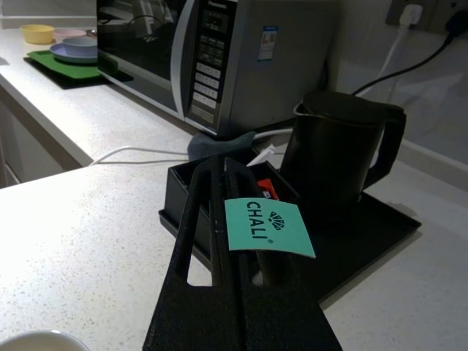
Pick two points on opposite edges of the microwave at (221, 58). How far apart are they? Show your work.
Physical size ≈ 54.4 cm
Opposite edges: (98, 51), (323, 64)
Apparent size = √((323 − 98)² + (64 − 51)²) = 225 px
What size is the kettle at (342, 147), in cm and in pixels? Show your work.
Physical size ≈ 19.2 cm
Opposite edges: (324, 225), (355, 96)
Apparent size = √((355 − 324)² + (225 − 96)²) = 133 px
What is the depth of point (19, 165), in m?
1.198
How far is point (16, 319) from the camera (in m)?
0.389
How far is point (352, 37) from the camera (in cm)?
80.5
